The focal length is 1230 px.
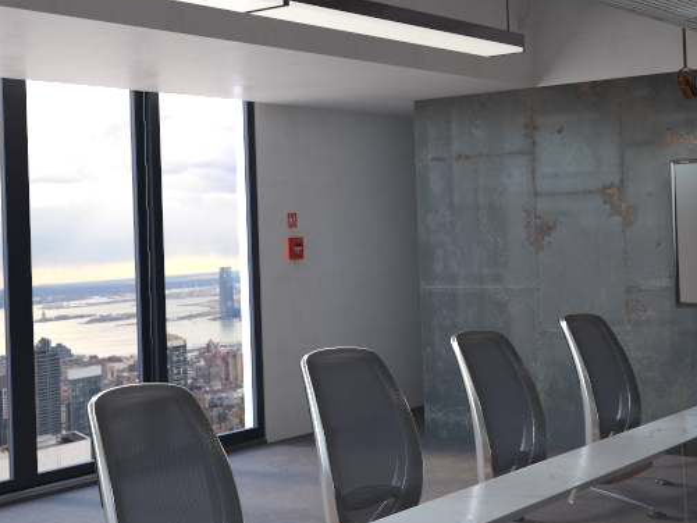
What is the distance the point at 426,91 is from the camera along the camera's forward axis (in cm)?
881

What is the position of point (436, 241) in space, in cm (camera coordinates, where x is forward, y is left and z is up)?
(937, -65, 15)

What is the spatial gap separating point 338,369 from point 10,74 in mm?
3605

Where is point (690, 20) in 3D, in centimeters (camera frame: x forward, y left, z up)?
(473, -127, 90)

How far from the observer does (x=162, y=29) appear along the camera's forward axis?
5.69 m

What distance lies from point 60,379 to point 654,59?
4.42 metres

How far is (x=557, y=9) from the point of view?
8.75 m

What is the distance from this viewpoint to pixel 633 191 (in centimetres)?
851

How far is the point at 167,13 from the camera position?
5.72m

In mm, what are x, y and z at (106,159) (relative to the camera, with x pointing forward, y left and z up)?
(8064, 1604, 678)

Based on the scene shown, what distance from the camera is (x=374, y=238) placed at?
10.5 m

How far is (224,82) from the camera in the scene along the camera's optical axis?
7.79 meters

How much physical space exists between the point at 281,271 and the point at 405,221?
72.3 inches

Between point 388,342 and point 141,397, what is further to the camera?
point 388,342

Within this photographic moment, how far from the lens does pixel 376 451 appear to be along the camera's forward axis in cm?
422

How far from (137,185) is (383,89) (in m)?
1.83

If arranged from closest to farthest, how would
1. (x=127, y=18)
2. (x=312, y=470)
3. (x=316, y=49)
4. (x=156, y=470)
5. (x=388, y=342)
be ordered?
(x=156, y=470) → (x=127, y=18) → (x=316, y=49) → (x=312, y=470) → (x=388, y=342)

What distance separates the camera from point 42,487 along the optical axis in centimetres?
751

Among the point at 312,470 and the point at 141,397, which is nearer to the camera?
the point at 141,397

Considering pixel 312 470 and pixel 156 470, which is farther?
pixel 312 470

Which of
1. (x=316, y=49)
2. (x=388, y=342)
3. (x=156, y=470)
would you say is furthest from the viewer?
(x=388, y=342)

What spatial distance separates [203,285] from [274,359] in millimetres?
962

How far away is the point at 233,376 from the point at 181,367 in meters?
0.56
